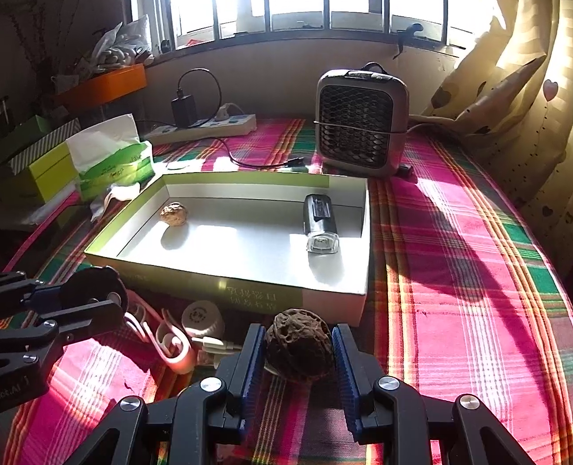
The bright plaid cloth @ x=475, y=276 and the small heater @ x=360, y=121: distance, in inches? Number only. 8.3
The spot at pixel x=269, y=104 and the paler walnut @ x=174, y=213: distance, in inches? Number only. 19.0
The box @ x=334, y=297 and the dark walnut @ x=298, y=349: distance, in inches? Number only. 2.4
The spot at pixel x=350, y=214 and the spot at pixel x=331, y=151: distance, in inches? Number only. 4.3
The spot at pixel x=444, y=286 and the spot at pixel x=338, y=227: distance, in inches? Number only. 4.3
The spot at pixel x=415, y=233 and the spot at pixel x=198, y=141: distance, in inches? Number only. 17.0
